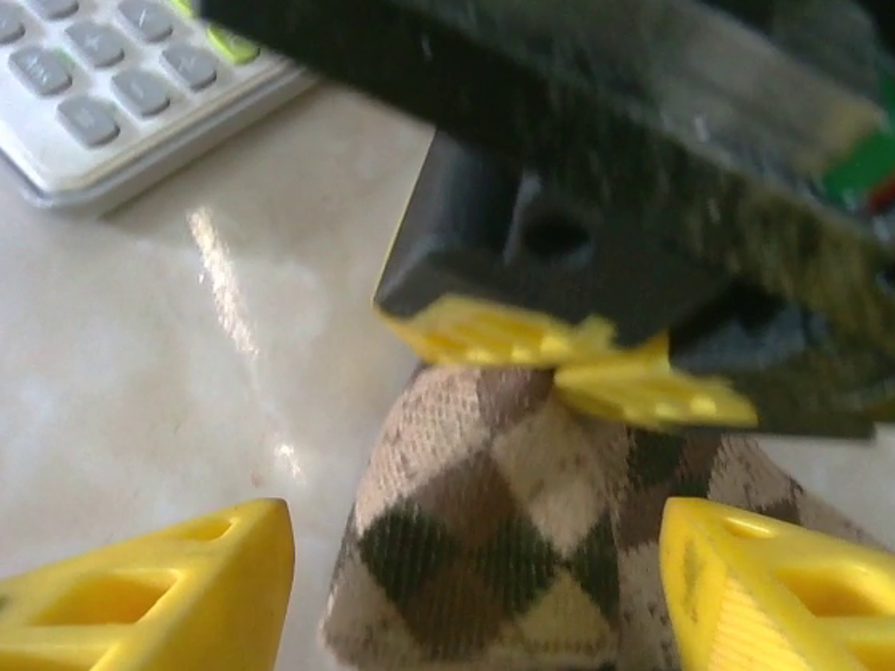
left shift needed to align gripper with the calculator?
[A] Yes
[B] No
[A]

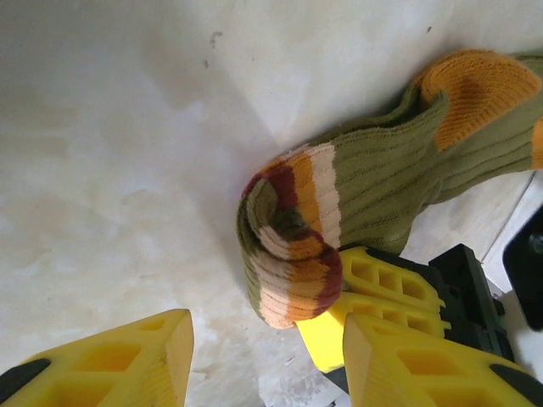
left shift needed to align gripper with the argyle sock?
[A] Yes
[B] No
[B]

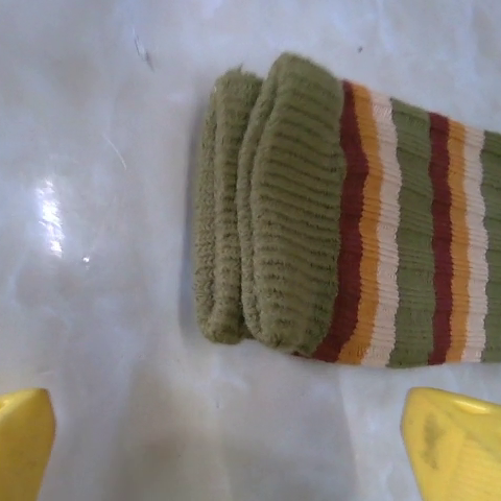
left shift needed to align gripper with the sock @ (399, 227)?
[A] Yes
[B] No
[B]

